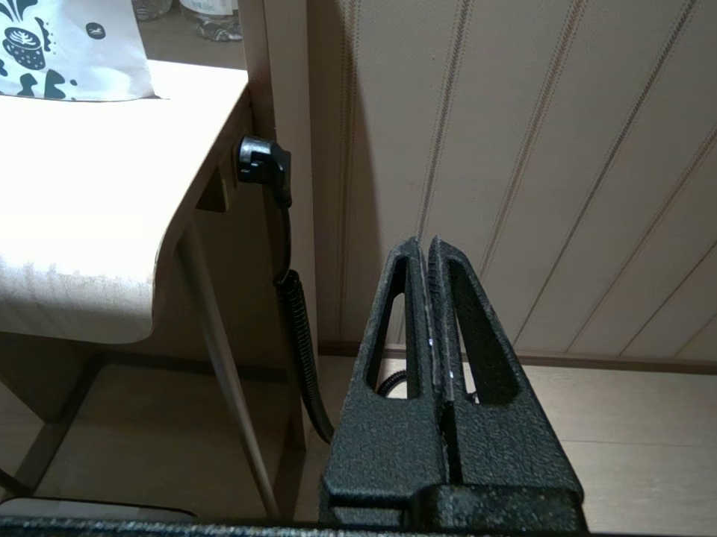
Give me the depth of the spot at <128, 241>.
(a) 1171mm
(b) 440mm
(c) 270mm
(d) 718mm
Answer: c
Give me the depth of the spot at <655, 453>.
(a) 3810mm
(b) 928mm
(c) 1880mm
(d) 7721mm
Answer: b
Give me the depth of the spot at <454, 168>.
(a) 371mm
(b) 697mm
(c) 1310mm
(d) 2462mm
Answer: b
